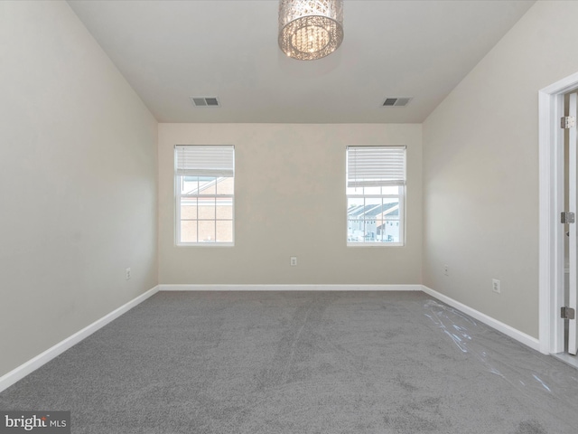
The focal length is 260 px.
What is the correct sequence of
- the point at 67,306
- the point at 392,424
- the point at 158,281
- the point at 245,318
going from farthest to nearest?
the point at 158,281 > the point at 245,318 > the point at 67,306 > the point at 392,424

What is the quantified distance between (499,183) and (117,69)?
4.26m

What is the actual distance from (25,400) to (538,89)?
4309mm

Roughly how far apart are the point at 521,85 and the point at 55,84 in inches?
158

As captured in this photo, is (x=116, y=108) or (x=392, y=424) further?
(x=116, y=108)

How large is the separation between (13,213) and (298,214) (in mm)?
2985

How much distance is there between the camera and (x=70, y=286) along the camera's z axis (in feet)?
7.40

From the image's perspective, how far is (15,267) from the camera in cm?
178

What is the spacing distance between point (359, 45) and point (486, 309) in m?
3.05

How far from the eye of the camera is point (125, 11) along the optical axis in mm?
2336

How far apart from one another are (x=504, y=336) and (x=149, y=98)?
4.78 meters

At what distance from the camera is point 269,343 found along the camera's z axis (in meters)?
2.27

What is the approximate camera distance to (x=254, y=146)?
3.94 m

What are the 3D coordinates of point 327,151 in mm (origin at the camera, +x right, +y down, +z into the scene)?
(591, -1009, 3945)

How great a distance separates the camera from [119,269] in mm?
2967

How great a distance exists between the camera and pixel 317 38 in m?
1.59

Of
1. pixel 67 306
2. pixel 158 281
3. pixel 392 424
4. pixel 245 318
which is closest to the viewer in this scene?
pixel 392 424

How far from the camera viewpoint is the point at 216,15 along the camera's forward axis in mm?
2391

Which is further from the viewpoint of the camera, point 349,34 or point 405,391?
point 349,34

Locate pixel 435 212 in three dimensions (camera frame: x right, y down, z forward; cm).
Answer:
(206, -6, 360)

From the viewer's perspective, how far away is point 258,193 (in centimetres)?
393

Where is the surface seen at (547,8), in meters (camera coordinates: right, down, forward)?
(2.09, -1.68, 2.07)

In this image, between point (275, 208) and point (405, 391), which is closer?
point (405, 391)
